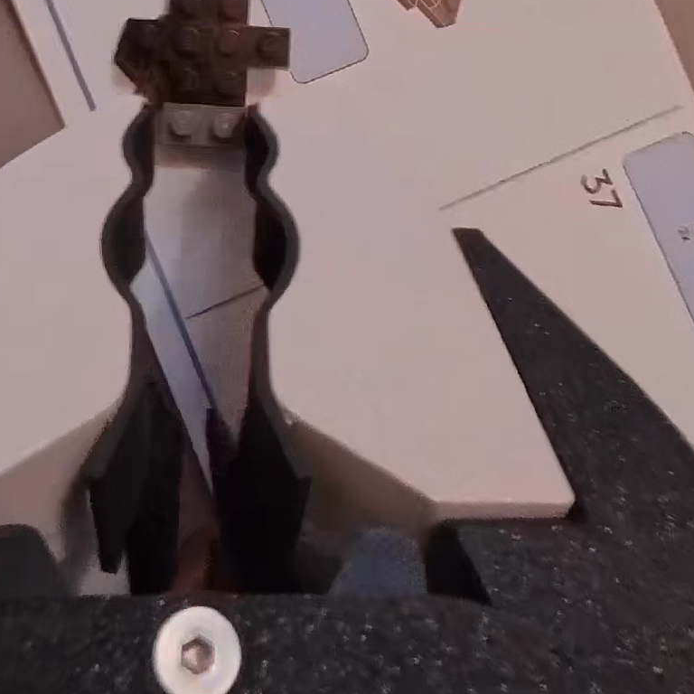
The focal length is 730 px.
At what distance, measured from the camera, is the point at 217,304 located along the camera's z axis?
14.5 cm

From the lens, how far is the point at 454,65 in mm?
150

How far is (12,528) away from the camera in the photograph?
6.2 cm

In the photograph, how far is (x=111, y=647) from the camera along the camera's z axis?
5.6cm

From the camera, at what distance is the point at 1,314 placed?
0.255 feet

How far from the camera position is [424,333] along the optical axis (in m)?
0.086

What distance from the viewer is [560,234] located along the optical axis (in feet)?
0.528
